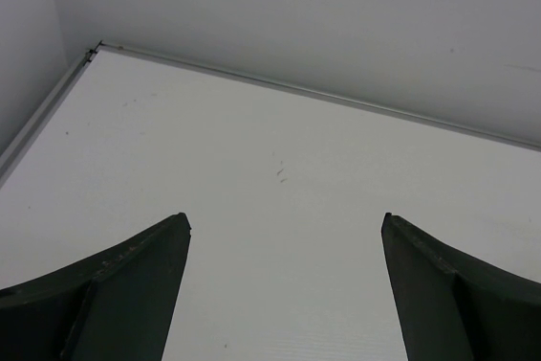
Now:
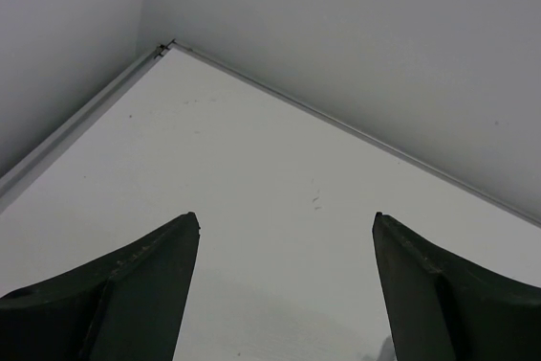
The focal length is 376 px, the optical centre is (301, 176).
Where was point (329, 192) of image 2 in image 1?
[293, 162]
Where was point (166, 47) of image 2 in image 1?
[94, 51]
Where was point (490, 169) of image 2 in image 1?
[458, 100]
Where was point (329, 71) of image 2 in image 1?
[269, 37]
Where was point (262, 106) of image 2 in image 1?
[208, 90]
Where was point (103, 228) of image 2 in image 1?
[59, 254]
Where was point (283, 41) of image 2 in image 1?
[214, 16]
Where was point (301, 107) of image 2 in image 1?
[251, 81]
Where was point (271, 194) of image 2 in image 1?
[233, 178]
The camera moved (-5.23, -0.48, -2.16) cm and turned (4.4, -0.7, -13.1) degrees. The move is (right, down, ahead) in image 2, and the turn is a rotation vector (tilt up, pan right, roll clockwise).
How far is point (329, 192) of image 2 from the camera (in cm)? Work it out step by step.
Match in image 1: (293, 162)
Lens distortion: small
Corrected for the turn = (293, 162) rotated by (-4.4, 0.7, 13.1) degrees = (298, 190)
Parallax in x = 298 - 329 = -31 px
Pixels from centre = 298 - 301 = -3 px
Depth = (focal length · move right - pixels from centre · move ahead) / parallax = (376 · (-5.23) - (-3) · (-2.16)) / (-31) = (-1966.48 - 6.48) / (-31) = -1972.96 / (-31) = 63.6 cm
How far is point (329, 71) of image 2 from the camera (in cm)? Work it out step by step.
Match in image 1: (269, 37)
Lens distortion: small
Corrected for the turn = (269, 37) rotated by (-4.4, 0.7, 13.1) degrees = (303, 66)
Parallax in x = 303 - 329 = -26 px
Pixels from centre = 303 - 301 = 2 px
Depth = (focal length · move right - pixels from centre · move ahead) / parallax = (376 · (-5.23) - 2 · (-2.16)) / (-26) = (-1966.48 - (-4.32)) / (-26) = -1962.16 / (-26) = 75.5 cm
